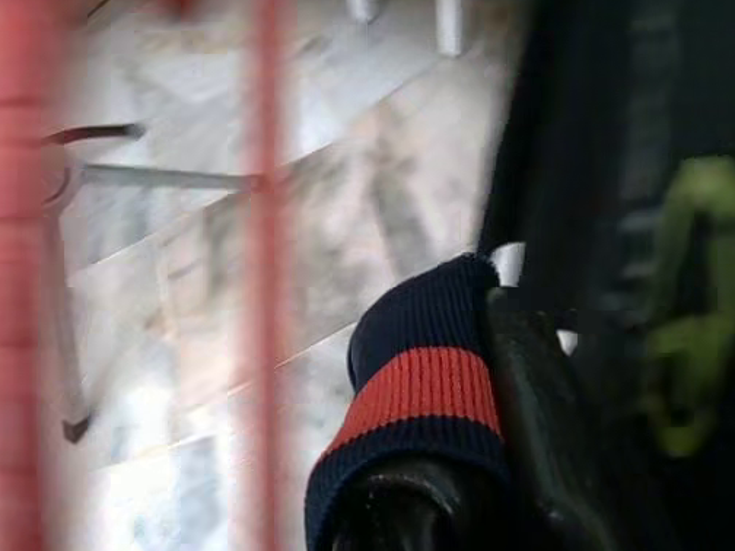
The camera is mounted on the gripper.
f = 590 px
point (150, 312) distance to camera	87 centimetres
more distant: point (102, 493) or point (439, 88)	point (439, 88)
depth of point (28, 526)	12 centimetres
point (446, 59) vs point (159, 366) farther	point (446, 59)
point (344, 190) z distance from camera	90 centimetres
dist point (439, 88) to point (28, 526)	92 centimetres
Euclidean distance point (102, 493) to point (159, 366)	18 centimetres
